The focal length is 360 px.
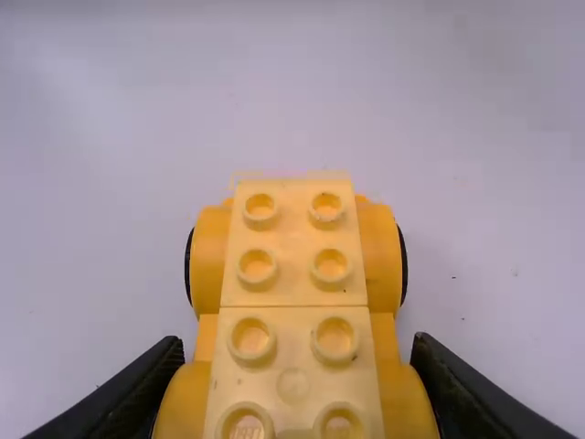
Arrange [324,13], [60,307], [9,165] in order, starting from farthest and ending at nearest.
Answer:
[324,13] → [9,165] → [60,307]

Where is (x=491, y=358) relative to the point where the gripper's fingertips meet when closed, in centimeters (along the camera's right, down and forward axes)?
(5.8, 0.5, 1.1)

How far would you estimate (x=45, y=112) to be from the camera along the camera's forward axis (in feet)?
0.60

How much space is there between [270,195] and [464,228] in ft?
0.27

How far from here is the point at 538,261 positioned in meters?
0.12

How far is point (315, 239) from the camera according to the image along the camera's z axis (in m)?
0.09

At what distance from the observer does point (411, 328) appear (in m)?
0.11

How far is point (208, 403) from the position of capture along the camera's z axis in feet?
0.23

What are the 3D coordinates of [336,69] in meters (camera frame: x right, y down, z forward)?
(0.024, -0.086, 0.200)

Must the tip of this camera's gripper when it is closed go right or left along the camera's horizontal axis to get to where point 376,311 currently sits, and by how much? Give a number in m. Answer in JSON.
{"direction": "right", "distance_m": 0.021}

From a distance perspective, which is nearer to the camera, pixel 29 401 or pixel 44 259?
pixel 29 401

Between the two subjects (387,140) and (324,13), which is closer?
(387,140)

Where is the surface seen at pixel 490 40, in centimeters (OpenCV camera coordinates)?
(12.0, -11.1, 21.6)

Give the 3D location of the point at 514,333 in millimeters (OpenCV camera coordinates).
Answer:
(68, 34, 110)

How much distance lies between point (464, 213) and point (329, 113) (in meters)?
0.08

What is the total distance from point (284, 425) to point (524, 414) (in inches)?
1.57

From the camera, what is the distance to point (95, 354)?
11.0 cm

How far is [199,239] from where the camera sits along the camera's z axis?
0.10 m

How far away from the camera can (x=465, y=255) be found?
12.7 cm

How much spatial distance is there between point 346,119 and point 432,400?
5.15 inches

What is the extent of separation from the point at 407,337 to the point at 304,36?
19.4 centimetres

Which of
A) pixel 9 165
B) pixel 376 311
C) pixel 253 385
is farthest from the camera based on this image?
pixel 9 165

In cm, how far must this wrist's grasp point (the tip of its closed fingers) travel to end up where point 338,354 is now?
2.7

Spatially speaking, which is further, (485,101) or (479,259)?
(485,101)

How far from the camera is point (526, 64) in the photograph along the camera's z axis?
0.655 feet

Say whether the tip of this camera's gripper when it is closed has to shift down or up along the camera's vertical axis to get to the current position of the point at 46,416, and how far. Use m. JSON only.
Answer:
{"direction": "down", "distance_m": 0.019}

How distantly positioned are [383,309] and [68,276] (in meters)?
0.11
